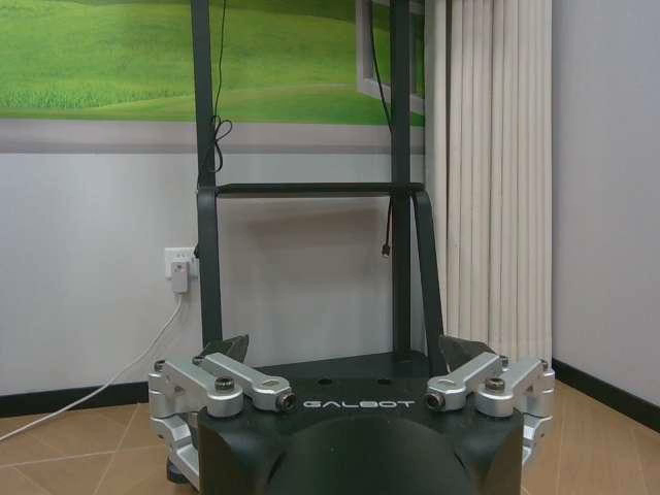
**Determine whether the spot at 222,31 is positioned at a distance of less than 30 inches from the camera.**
No.

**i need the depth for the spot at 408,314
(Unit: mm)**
About 1141 millimetres from the camera.

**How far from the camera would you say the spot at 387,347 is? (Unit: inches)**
50.0 inches from the camera.

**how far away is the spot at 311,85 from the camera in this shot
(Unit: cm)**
I'd say 114.1 centimetres.

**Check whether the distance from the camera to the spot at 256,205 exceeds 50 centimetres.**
Yes.

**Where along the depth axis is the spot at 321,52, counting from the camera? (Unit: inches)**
Roughly 44.8 inches.

